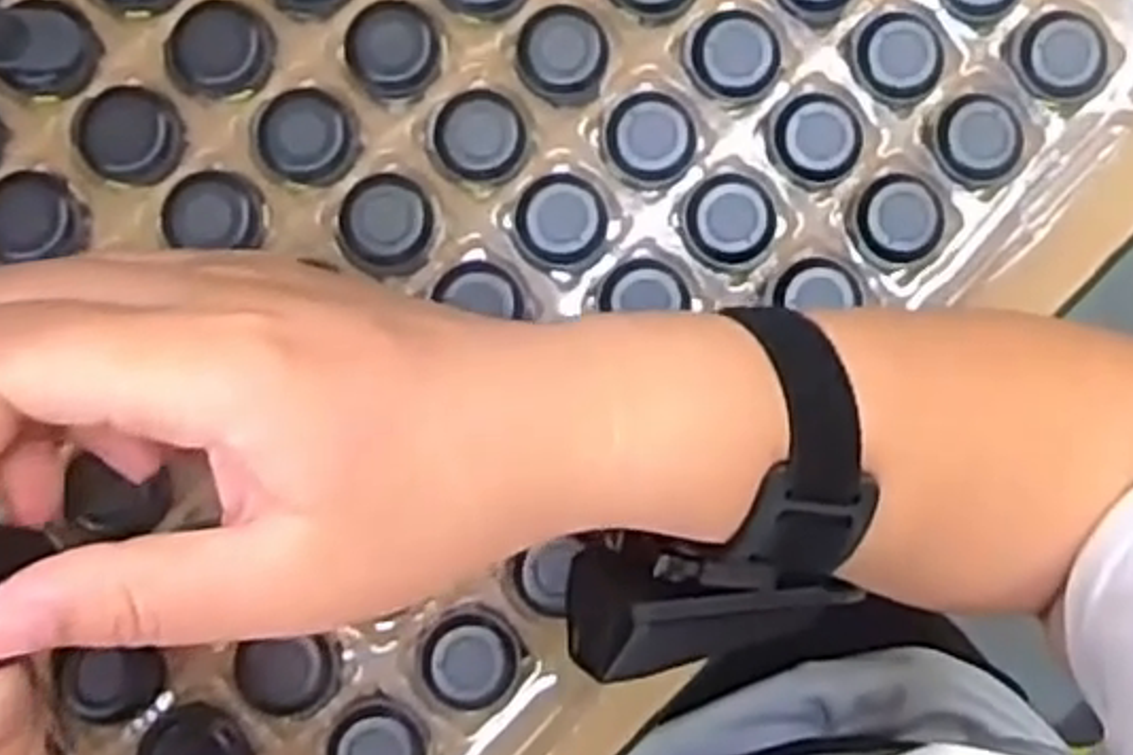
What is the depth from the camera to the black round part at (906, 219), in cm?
39.0
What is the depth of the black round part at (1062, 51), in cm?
39.7
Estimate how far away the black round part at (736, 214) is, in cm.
38.7
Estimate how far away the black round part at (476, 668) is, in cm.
37.4
